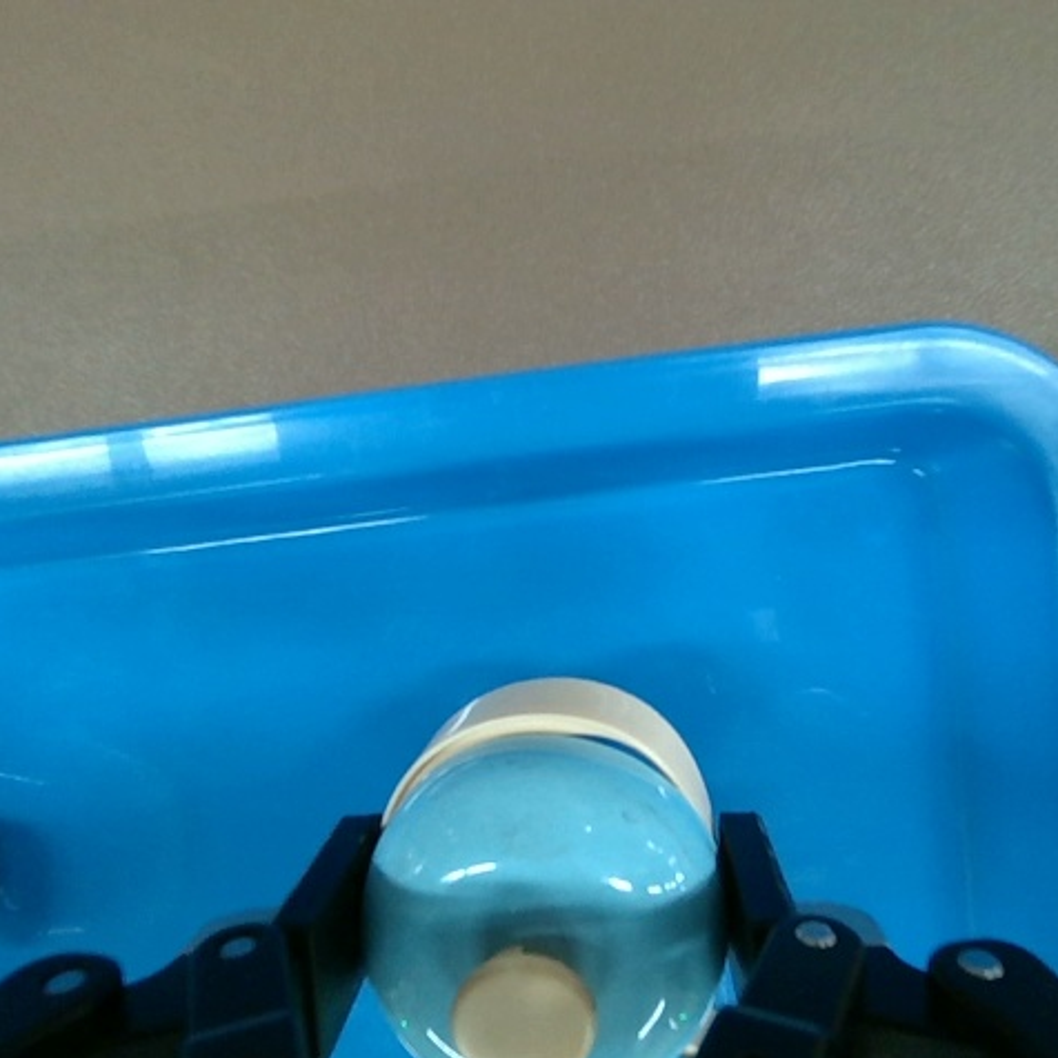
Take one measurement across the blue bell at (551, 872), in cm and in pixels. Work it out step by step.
Real span ≈ 5.3 cm
Opposite edges: (370, 872), (719, 872)
Span in pixels = 719 − 370 = 349 px
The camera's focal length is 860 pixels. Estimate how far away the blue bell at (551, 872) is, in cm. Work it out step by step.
Distance from the camera = focal length × real span ÷ span in pixels = 860 × 5.3 ÷ 349 = 13.1 cm
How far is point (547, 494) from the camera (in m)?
0.175
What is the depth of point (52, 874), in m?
0.192
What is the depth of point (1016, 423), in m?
0.145
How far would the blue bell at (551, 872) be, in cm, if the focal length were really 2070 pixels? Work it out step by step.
Distance from the camera = focal length × real span ÷ span in pixels = 2070 × 5.3 ÷ 349 = 31.4 cm
